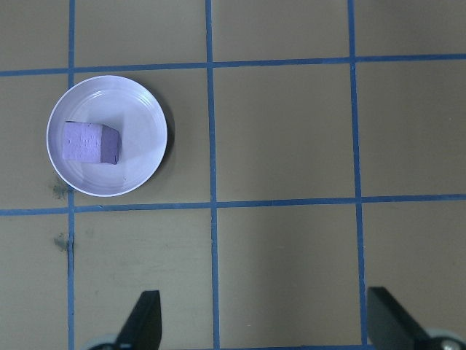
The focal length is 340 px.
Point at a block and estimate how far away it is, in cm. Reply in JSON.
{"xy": [89, 142], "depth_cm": 50.5}
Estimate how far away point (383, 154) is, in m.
0.562
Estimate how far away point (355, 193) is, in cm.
55.9
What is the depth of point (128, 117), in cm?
57.1
